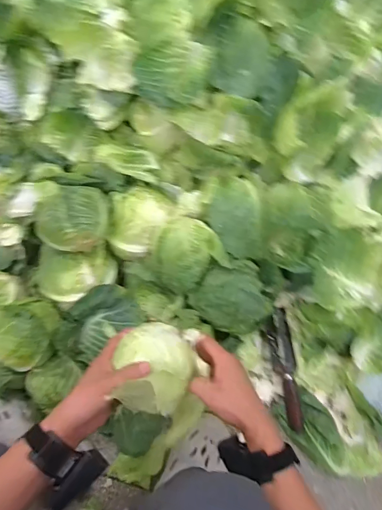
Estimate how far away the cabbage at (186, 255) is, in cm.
72.3
